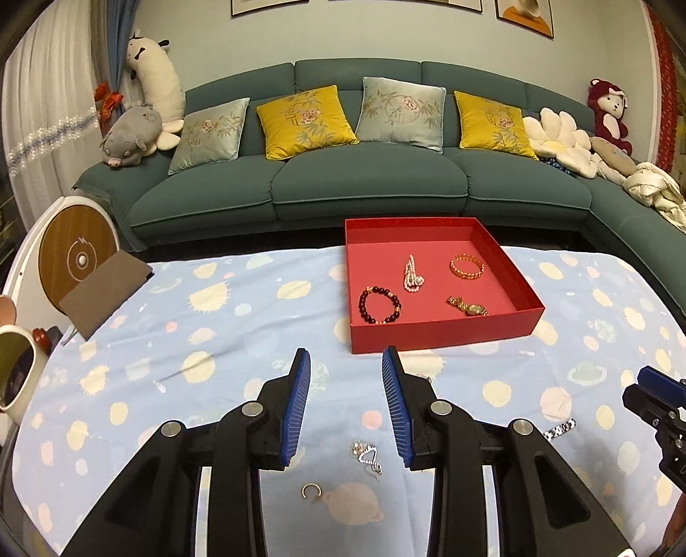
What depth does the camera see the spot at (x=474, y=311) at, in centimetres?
32.2 cm, roughly.
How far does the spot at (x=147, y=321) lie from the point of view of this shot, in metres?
Around 0.350 m.
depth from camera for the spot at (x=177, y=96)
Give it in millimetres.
1222 mm from the camera.
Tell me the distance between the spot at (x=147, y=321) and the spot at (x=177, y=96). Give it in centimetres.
I get 166.7 cm.
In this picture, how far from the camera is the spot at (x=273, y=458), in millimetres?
61 mm.
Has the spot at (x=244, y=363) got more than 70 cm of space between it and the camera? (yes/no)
no
